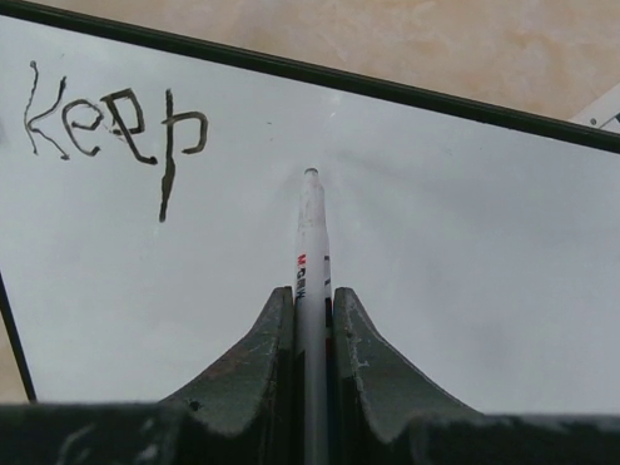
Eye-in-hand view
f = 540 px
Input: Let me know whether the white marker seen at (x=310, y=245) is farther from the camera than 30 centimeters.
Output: No.
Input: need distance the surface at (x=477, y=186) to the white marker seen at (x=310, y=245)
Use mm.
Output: Around 75 millimeters, point to point.
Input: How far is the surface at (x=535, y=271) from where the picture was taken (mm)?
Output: Somewhere near 212 millimeters.
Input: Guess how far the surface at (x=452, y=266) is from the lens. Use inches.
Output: Maybe 8.6 inches.
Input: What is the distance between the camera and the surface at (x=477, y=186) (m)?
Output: I'd estimate 0.193 meters.
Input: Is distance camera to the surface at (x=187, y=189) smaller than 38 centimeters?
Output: Yes.
